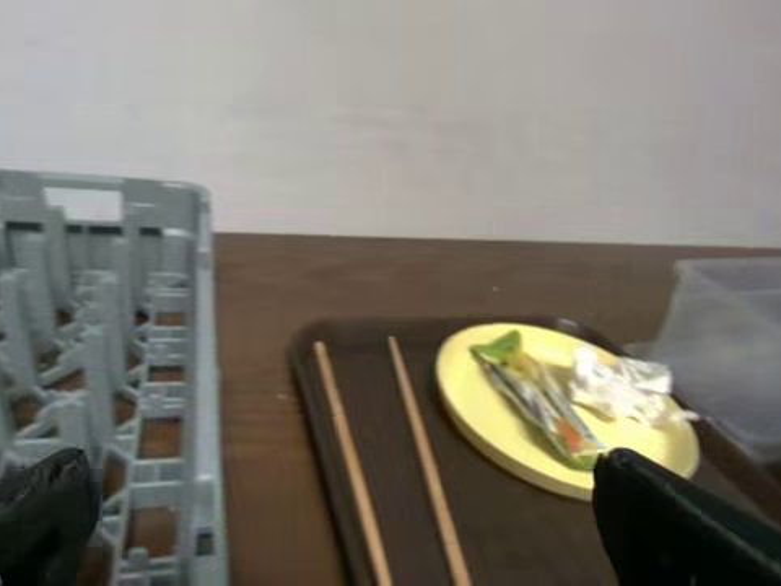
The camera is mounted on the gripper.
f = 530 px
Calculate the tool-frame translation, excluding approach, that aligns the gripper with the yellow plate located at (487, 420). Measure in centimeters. right: 10.7 / down: 17.8
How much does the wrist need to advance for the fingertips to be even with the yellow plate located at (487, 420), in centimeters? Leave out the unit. 23.1
